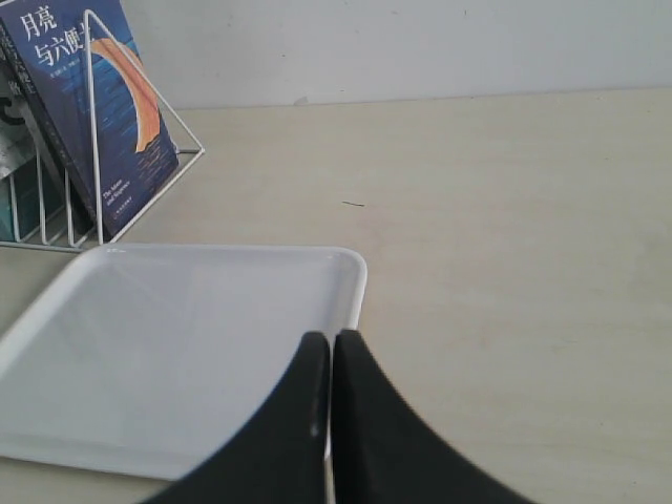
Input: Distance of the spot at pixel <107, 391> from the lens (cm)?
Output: Approx. 34.2 centimeters.
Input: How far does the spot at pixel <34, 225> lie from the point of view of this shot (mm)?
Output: Approx. 520 millimeters.
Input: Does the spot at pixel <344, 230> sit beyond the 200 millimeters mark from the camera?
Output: Yes.
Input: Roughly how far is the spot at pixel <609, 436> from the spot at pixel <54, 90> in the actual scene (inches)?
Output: Approx. 18.6 inches.
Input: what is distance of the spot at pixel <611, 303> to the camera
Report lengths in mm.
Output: Approx. 350 millimeters.
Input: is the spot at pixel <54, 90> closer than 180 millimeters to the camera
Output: No.
